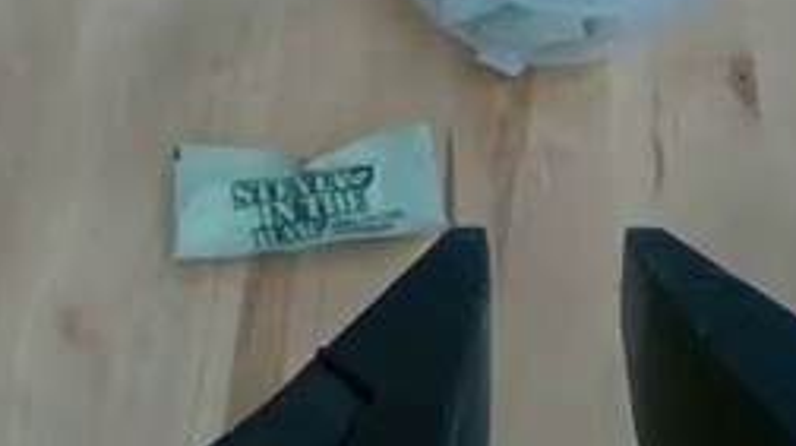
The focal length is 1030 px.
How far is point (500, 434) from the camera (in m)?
0.219
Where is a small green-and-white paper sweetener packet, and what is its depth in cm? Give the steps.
Position in the image: (257, 204)
Endpoints: (176, 204), (437, 180)
Size in the image = sqrt((437 - 176)**2 + (204 - 180)**2) = 262 px
Real size ~ 6.0 cm
Distance = focal length * real size / size in the image = 1030 * 6.0 / 262 = 23.6 cm
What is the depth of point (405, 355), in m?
0.076
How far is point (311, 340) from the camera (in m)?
0.222
